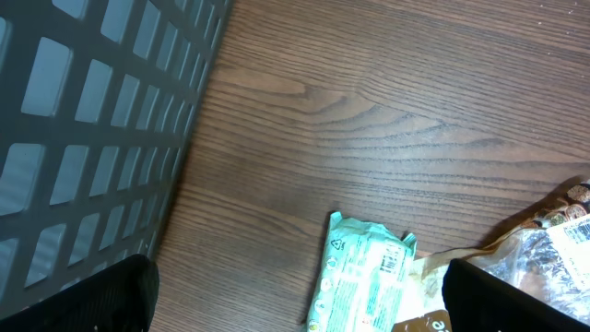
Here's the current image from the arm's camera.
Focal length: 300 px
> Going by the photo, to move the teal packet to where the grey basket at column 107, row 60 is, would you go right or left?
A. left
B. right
A.
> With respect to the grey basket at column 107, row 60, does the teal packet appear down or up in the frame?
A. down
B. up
A.
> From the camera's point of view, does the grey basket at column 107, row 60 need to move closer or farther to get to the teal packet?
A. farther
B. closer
A.
